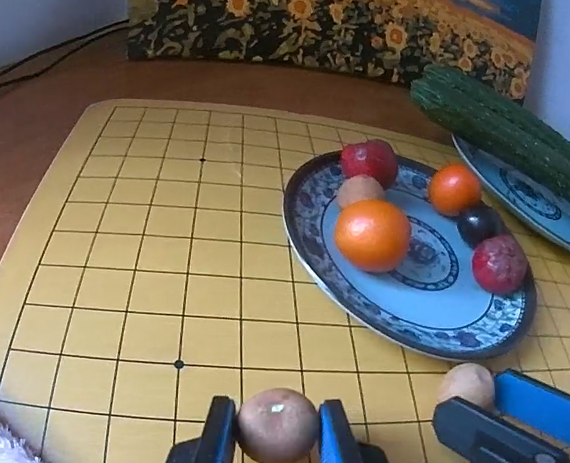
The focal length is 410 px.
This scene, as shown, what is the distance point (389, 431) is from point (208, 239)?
0.12 m

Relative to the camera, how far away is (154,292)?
162 millimetres

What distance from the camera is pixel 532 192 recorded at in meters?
0.31

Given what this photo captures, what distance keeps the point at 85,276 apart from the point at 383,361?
134mm

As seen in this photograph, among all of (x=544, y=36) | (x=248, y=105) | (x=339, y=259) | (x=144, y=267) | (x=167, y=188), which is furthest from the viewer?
(x=544, y=36)

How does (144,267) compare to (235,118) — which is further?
(235,118)

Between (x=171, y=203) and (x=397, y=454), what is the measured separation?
0.522 feet

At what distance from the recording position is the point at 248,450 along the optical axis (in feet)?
0.33

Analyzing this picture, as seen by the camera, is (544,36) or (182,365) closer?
(182,365)

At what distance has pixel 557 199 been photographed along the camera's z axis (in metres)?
0.32

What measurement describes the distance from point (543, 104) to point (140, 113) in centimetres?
57.0

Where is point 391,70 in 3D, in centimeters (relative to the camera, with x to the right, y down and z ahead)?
(11.8, -18.4, 42.0)

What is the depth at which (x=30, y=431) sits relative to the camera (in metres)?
0.11

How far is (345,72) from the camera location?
410 millimetres

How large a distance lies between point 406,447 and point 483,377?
0.04 meters

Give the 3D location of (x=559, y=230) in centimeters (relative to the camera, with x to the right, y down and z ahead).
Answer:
(22.2, -1.1, 27.4)

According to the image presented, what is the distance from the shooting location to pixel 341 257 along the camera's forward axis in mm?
192

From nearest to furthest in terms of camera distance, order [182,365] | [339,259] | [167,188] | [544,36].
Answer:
[182,365], [339,259], [167,188], [544,36]

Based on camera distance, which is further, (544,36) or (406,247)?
(544,36)

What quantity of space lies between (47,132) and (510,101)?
1.237 ft

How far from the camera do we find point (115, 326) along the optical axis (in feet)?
0.48

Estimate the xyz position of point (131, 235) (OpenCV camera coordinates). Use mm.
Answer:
(-73, 0, 183)

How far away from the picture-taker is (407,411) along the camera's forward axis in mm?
144
